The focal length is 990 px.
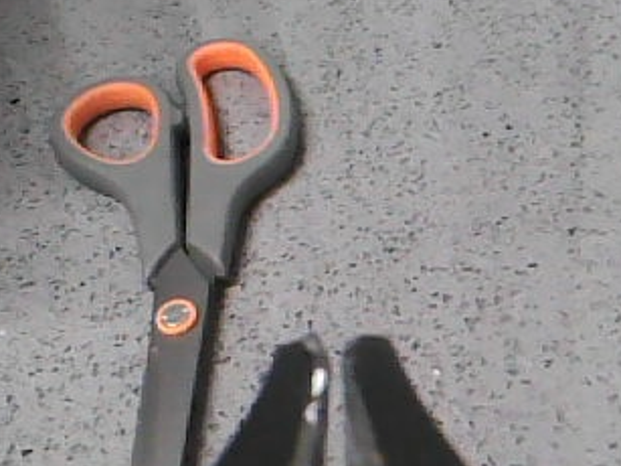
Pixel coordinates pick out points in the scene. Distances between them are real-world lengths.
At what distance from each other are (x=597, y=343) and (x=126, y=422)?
0.381 ft

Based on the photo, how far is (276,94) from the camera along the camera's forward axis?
312 mm

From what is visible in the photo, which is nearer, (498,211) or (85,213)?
(498,211)

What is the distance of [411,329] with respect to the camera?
254mm

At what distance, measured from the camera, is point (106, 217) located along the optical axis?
29.9cm

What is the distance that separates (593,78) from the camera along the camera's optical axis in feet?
1.025

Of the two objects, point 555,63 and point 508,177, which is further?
point 555,63

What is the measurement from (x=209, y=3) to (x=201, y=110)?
0.079m

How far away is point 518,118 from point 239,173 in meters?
0.089

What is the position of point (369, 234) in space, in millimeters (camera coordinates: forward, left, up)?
(279, -17, 0)

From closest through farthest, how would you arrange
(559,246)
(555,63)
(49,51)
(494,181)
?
(559,246)
(494,181)
(555,63)
(49,51)

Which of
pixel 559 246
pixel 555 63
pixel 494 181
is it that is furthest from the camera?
pixel 555 63

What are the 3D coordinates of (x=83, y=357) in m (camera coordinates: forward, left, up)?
(0.263, 0.059, -0.032)

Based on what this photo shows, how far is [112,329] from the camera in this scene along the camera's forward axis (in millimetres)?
268

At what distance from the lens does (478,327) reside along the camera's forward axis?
0.252 m

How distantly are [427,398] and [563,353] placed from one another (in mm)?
35

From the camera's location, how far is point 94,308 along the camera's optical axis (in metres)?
0.275

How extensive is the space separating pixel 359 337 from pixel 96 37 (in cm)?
17.6

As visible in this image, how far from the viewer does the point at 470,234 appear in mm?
274

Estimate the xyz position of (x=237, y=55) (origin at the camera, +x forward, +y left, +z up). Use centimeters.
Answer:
(33.4, 2.5, 6.0)

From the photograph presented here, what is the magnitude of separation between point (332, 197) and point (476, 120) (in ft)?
0.175

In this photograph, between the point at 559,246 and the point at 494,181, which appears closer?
the point at 559,246

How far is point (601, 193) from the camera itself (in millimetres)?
277
